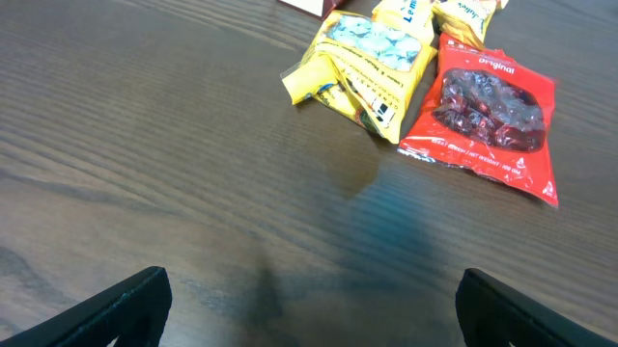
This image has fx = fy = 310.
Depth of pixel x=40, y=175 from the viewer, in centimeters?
20.0
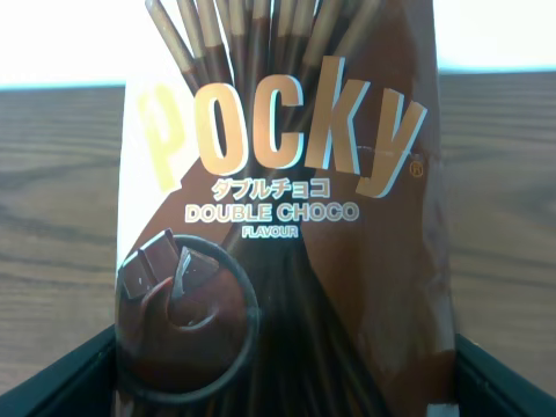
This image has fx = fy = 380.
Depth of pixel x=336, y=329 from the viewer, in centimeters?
6.6
